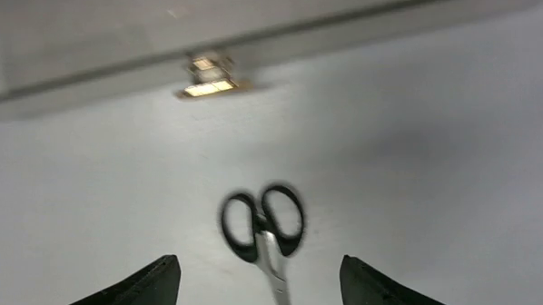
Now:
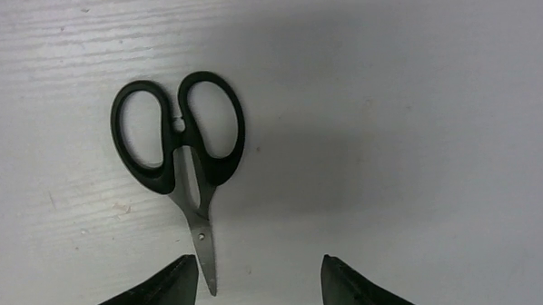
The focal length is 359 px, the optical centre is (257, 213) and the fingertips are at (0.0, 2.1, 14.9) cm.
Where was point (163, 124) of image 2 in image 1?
[251, 219]
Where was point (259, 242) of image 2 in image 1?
[322, 298]
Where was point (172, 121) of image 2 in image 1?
[257, 216]
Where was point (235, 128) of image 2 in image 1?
[298, 219]
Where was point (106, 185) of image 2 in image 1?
[216, 257]
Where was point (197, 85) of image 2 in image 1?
[270, 193]
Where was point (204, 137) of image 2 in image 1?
[277, 225]
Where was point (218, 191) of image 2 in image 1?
[291, 263]
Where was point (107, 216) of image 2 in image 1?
[216, 277]
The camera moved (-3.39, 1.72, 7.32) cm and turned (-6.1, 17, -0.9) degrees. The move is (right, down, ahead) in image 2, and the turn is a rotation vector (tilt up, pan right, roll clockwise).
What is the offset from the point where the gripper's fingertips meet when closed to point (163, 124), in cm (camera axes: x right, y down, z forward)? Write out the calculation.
Match in image 1: (251, 219)
Lens distortion: small
With the camera's turn undone = (251, 219) rotated by (6.1, -17, 0.9) degrees = (141, 179)
Shift in y = 179 − 124 = 55 px
Pixels from centre = 179 − 213 = -34 px
Depth = (focal length × move down − pixels from centre × move ahead) / shift = (359 × 1.72 − (-34) × 7.32) / 55 = (617.48 − (-248.88)) / 55 = 866.36 / 55 = 15.8 cm
Right of the camera = (x − centre x) × depth / focal length = (163 − 257) × 15.8 / 359 = -4.1 cm
Down from the camera = (y − centre y) × depth / focal length = (124 − 213) × 15.8 / 359 = -3.9 cm
From the fingertips = (right, down, depth) − fingertips = (-4.1, -3.9, 15.8) − (0.0, 2.1, 14.9) = (-4.1, -6.0, 0.9) cm
If I closed now, would that point be between the fingertips? no
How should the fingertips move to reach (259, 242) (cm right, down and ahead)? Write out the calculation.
Match in image 1: (322, 298)
Lens distortion: small
With the camera's turn undone = (322, 298) rotated by (6.1, -17, 0.9) degrees = (213, 258)
Shift in x = 213 − 259 = -46 px
Pixels from centre = 213 − 257 = -44 px
Depth = (focal length × move right − pixels from centre × move ahead) / shift = (359 × (-3.39) − (-44) × 7.32) / (-46) = (-1217.01 − (-322.08)) / (-46) = -894.93 / (-46) = 19.5 cm
Right of the camera = (x − centre x) × depth / focal length = (259 − 257) × 19.5 / 359 = 0.1 cm
Down from the camera = (y − centre y) × depth / focal length = (242 − 213) × 19.5 / 359 = 1.6 cm
From the fingertips = (right, down, depth) − fingertips = (0.1, 1.6, 19.5) − (0.0, 2.1, 14.9) = (0.1, -0.5, 4.6) cm
If I closed now, would that point be between the fingertips? no
